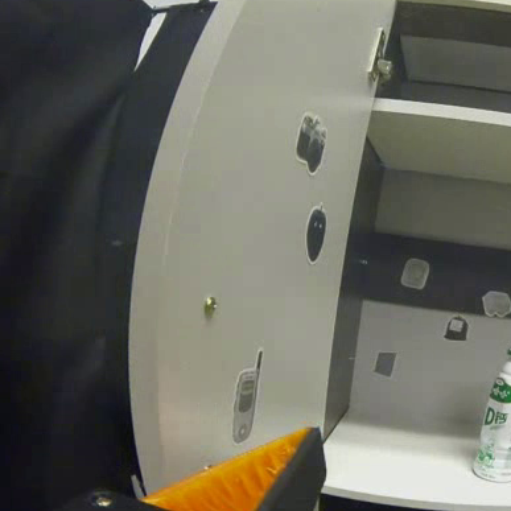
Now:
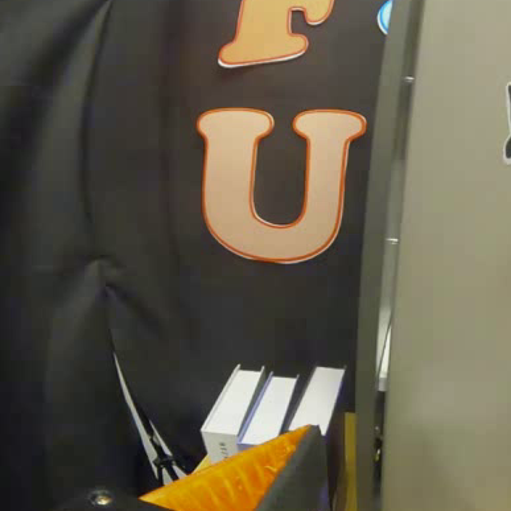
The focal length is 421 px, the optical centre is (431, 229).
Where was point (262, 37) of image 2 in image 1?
hidden
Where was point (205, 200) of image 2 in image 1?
hidden
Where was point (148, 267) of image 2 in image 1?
hidden
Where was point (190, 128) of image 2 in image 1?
hidden
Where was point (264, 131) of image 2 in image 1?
hidden
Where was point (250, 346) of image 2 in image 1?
hidden
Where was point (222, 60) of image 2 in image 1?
hidden
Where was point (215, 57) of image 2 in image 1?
hidden
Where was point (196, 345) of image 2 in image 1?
hidden
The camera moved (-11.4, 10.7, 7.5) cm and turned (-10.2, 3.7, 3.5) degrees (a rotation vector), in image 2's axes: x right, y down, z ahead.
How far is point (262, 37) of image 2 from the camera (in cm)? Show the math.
In image 1: hidden, so can't triangulate
Estimated depth ≈ 68.4 cm
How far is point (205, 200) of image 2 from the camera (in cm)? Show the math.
In image 1: hidden, so can't triangulate
Estimated depth ≈ 72.2 cm
